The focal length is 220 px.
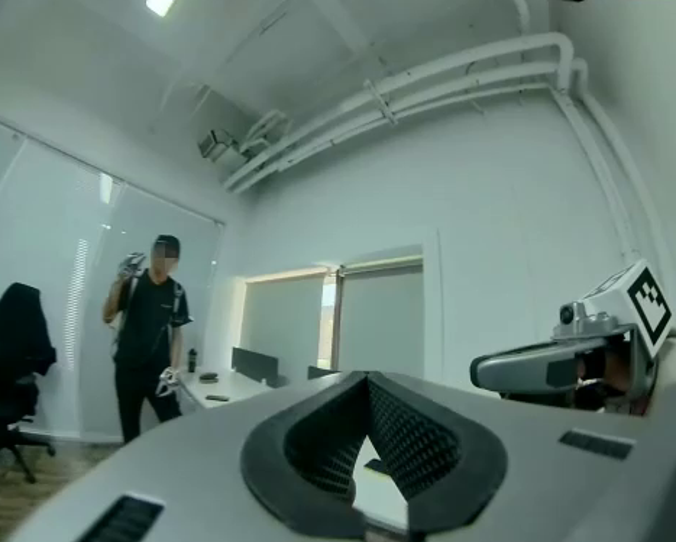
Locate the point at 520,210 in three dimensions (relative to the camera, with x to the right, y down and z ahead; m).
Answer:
(1.022, -0.348, 0.958)

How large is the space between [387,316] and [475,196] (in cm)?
98.7

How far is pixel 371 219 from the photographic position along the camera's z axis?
1579mm

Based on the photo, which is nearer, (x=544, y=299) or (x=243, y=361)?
(x=544, y=299)

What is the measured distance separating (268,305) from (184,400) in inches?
50.12

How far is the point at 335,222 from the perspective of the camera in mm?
1799

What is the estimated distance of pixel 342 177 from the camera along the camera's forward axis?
1.925m

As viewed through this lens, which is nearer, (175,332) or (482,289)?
(482,289)

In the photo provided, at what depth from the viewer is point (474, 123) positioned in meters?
1.264

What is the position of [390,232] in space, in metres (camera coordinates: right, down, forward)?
(0.355, -0.266, 1.450)

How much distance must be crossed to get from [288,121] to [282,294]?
1.732 m

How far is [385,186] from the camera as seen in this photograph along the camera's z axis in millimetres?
1592

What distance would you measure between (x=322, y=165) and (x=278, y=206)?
2.218 ft

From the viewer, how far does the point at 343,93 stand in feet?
6.473

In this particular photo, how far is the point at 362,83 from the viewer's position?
182.1cm

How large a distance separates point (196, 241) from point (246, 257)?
0.598 m

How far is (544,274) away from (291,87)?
287.5cm

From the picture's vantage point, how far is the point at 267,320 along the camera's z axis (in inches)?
86.28

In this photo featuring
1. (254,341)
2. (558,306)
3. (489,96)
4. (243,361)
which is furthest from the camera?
(254,341)

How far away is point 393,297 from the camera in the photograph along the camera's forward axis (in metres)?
1.476

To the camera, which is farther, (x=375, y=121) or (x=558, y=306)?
(x=375, y=121)

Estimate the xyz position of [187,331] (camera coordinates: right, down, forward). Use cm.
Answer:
(-157.3, 61.5, 204.2)

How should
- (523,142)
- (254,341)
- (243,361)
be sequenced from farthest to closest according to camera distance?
(254,341), (243,361), (523,142)
